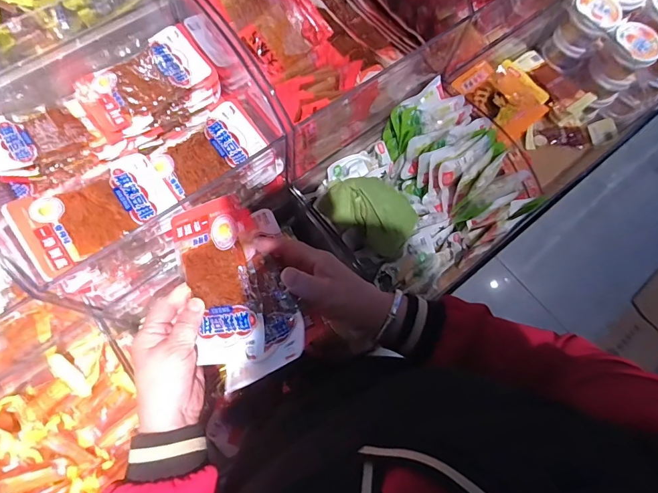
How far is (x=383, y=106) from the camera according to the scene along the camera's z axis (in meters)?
0.587

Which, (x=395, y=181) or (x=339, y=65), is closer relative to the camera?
(x=339, y=65)

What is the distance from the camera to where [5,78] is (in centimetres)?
42.8

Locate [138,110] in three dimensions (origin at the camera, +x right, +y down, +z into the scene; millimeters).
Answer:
(-240, -172, 475)

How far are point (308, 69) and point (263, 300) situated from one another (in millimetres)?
306

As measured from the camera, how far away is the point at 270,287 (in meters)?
0.330

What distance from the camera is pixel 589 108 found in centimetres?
77.1

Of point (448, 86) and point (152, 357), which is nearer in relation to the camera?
point (152, 357)

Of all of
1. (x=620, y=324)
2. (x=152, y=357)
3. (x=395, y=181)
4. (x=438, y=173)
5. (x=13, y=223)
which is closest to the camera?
(x=152, y=357)

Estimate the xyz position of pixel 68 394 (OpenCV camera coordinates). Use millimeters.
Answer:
(-332, 188, 476)

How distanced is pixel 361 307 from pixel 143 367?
0.196 meters

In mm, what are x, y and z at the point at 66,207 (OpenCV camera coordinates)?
(-280, -42, 398)

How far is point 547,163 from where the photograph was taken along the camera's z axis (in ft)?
2.445

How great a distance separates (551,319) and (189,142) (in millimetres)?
1323

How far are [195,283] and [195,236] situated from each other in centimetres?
4.5

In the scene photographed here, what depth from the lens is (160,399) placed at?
318mm

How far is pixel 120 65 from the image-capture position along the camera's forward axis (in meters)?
0.485

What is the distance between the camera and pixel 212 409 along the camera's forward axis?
18.78 inches

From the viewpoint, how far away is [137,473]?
311 millimetres

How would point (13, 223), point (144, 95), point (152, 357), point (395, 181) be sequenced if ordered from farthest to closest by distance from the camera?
point (395, 181) → point (144, 95) → point (13, 223) → point (152, 357)

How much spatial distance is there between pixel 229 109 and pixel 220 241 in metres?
0.210

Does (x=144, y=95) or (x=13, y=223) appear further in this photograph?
(x=144, y=95)

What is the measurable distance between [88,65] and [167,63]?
100 millimetres
